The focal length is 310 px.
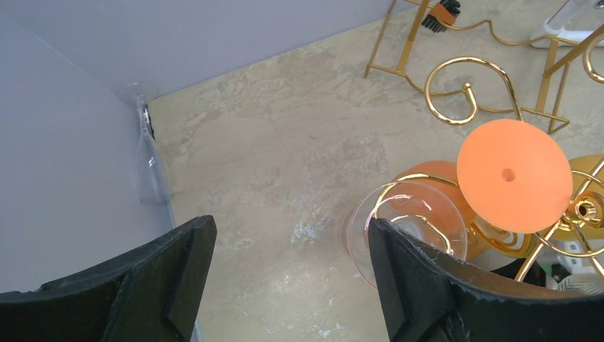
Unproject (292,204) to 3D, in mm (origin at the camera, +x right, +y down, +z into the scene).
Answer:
(-23, 55, 536)

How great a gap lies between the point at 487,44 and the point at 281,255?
54.7 cm

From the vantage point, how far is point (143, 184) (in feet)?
1.749

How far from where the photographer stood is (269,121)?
1.888 ft

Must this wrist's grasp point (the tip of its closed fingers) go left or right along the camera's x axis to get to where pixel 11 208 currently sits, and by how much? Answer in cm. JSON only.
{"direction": "left", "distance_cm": 27.7}

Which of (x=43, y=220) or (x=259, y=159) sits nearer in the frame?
(x=43, y=220)

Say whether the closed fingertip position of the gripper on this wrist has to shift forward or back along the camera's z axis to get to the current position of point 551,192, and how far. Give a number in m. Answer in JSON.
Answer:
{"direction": "forward", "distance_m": 0.047}

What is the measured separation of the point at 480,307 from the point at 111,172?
0.533 meters

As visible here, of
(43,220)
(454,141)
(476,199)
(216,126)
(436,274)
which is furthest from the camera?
(216,126)

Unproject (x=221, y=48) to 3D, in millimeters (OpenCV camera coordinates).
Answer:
(-150, -221, 546)

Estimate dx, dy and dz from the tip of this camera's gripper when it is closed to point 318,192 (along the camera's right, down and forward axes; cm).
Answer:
(2.9, 1.0, 39.0)

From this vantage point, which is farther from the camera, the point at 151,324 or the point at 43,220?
the point at 43,220

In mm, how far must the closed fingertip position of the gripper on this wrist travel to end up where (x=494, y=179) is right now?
142

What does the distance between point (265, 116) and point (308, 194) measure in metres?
0.169

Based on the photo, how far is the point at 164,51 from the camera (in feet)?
1.677

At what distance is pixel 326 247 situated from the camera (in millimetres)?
515

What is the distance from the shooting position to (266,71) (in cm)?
60.1

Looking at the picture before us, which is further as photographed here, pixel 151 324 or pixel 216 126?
pixel 216 126

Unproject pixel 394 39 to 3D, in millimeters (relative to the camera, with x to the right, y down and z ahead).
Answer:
(174, -258, 596)

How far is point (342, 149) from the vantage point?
1.811 ft

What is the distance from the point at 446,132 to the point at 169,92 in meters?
0.532

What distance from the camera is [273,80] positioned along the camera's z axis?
1.953ft

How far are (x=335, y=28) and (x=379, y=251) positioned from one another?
562mm

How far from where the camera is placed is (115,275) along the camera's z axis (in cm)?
7.6

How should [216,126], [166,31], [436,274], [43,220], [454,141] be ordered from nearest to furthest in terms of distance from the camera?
[436,274] → [43,220] → [166,31] → [454,141] → [216,126]

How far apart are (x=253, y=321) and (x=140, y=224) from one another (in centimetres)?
24.3

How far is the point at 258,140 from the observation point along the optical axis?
0.568 metres
